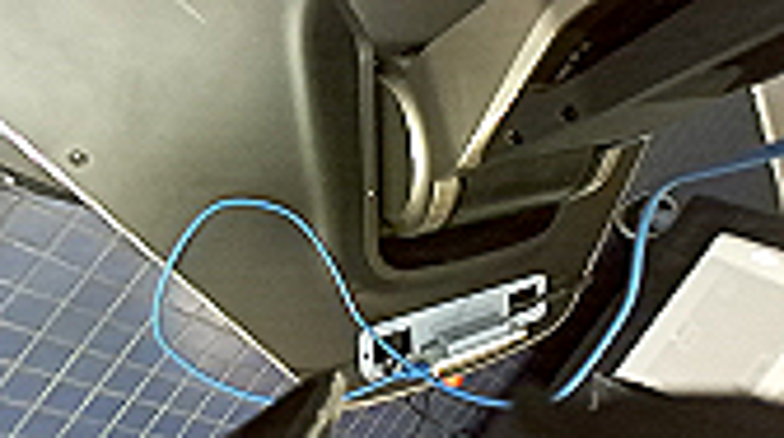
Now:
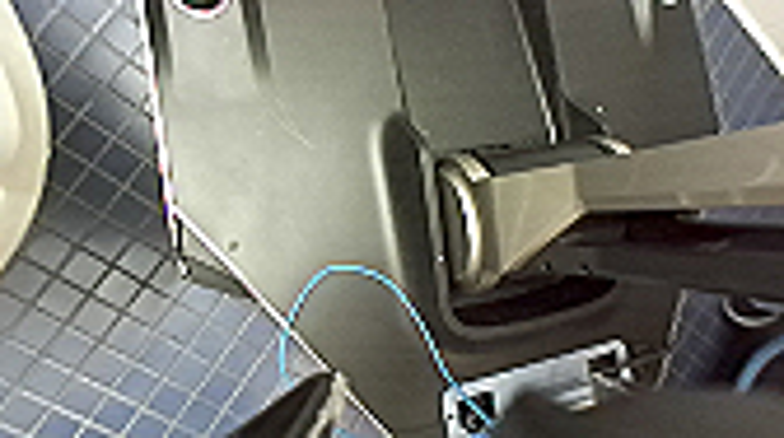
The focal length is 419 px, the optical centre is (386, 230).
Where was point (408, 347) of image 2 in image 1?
[322, 287]
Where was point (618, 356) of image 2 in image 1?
[537, 291]
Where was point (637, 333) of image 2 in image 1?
[560, 267]
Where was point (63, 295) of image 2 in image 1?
out of view
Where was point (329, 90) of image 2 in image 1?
out of view
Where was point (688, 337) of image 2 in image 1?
hidden
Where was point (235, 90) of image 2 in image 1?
out of view
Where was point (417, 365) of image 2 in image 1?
[332, 307]
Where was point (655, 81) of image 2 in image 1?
out of view
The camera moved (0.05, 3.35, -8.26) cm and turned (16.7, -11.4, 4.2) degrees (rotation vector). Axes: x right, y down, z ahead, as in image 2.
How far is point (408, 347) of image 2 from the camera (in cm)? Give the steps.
Match in image 1: (322, 287)
Lens distortion: small
Corrected for the turn = (322, 287) rotated by (-16.7, 11.4, -4.2) degrees = (414, 421)
Shift in y = 421 - 347 = 74 px
Pixels from centre = 421 - 230 = 191 px
Depth = (focal length × move down - pixels from centre × move ahead) / shift = (419 × 3.35 - 191 × (-8.26)) / 74 = (1403.65 - (-1577.66)) / 74 = 2981.31 / 74 = 40.3 cm
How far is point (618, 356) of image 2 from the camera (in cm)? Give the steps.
Match in image 1: (537, 291)
Lens distortion: small
Corrected for the turn = (537, 291) rotated by (-16.7, 11.4, -4.2) degrees = (671, 422)
Shift in y = 422 - 356 = 66 px
Pixels from centre = 422 - 230 = 192 px
Depth = (focal length × move down - pixels from centre × move ahead) / shift = (419 × 3.35 - 192 × (-8.26)) / 66 = (1403.65 - (-1585.92)) / 66 = 2989.57 / 66 = 45.3 cm
